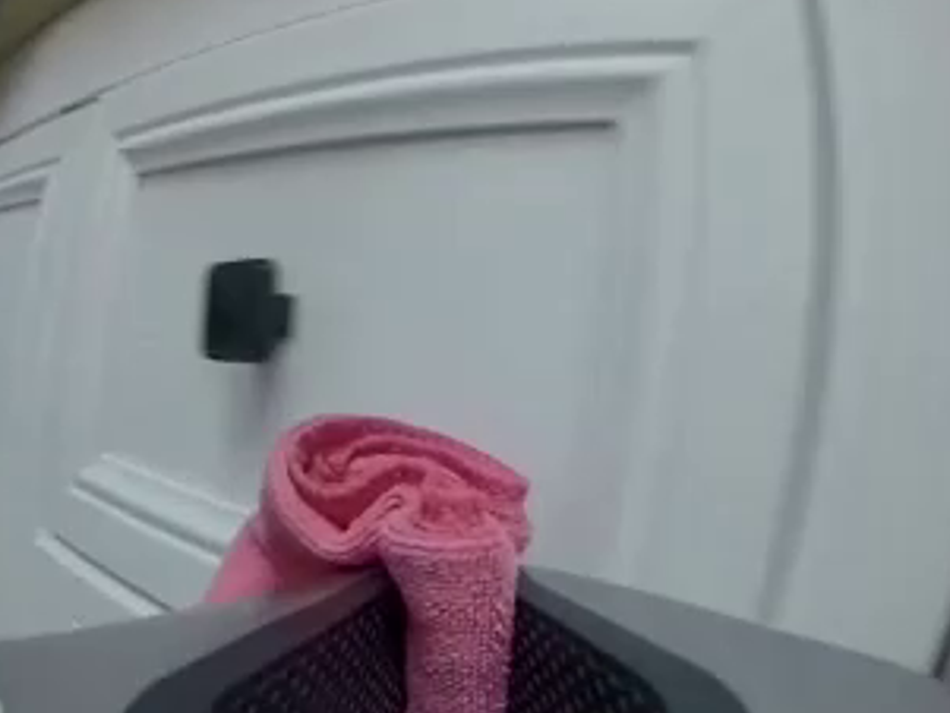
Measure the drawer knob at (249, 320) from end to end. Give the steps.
Real span ≈ 3.0 cm
Edge pixels: (249, 260), (249, 364)
Span in pixels = 364 - 260 = 104 px
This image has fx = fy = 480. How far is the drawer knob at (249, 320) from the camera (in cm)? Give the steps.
Depth = focal length · real span / span in pixels = 480 · 3.0 / 104 = 13.8 cm
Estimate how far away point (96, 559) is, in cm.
17.2
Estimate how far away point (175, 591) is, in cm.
15.3
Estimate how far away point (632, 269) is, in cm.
11.0
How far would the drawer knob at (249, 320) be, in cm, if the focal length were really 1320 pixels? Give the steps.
Depth = focal length · real span / span in pixels = 1320 · 3.0 / 104 = 38.1 cm
